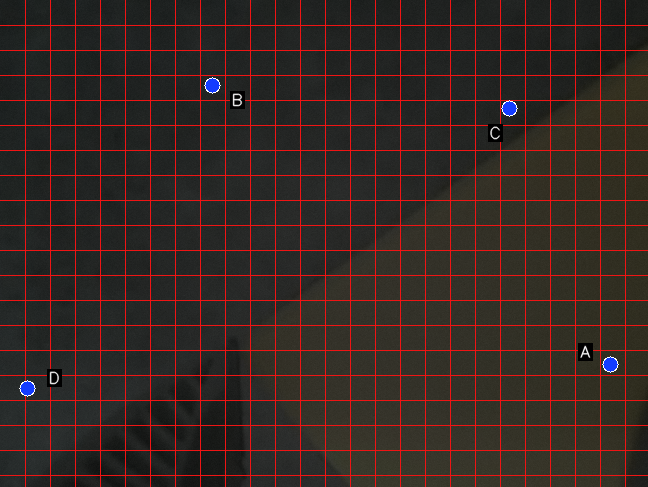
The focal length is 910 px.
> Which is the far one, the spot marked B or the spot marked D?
the spot marked D
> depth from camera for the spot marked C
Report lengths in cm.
12.4 cm
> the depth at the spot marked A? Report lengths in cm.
12.6 cm
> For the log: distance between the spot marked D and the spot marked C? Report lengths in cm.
8.9 cm
